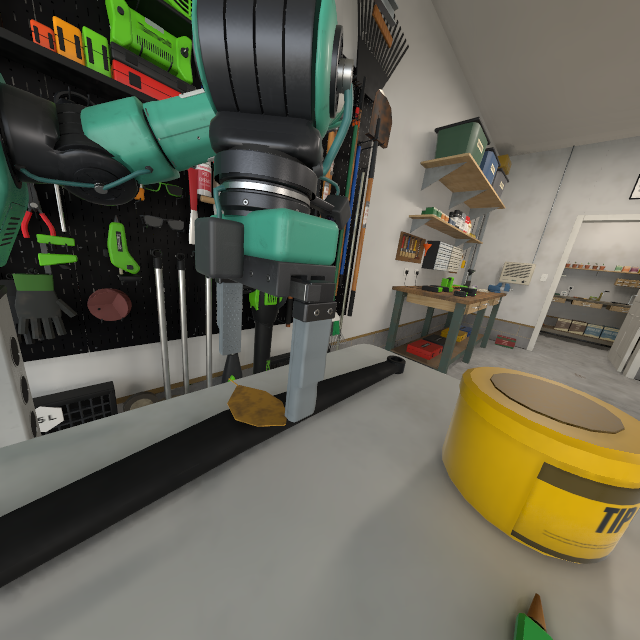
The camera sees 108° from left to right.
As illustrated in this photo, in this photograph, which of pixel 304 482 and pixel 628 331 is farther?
pixel 628 331

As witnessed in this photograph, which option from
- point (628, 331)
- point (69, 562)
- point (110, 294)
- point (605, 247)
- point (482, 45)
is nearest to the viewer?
point (69, 562)

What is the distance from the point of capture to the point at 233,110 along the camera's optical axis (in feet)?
0.463

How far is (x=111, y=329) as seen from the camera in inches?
36.92

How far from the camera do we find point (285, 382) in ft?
1.014

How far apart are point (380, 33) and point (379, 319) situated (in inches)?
82.09

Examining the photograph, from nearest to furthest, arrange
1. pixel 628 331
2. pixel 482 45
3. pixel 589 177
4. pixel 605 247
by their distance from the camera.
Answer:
pixel 482 45, pixel 589 177, pixel 628 331, pixel 605 247

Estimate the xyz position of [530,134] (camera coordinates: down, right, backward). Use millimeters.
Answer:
(-2547, 2890, -3187)

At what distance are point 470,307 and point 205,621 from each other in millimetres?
2572

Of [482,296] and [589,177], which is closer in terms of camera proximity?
[482,296]

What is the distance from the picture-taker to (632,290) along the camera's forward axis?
4.494 metres

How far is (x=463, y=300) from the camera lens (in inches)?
80.29

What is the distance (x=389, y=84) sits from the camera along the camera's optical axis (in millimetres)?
1673

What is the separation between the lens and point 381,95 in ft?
4.719

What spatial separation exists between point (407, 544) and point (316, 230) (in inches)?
7.94

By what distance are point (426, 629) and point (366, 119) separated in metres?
2.129

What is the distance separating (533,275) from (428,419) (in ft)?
16.182

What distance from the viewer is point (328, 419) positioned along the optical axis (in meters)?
0.249

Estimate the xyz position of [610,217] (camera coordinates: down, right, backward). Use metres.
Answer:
(-1.399, 3.965, -3.167)

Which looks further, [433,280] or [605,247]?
[605,247]

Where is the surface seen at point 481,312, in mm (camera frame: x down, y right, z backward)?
(-92, 1981, -2847)

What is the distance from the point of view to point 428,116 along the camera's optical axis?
83.45 inches

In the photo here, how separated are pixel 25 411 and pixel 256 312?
848 millimetres
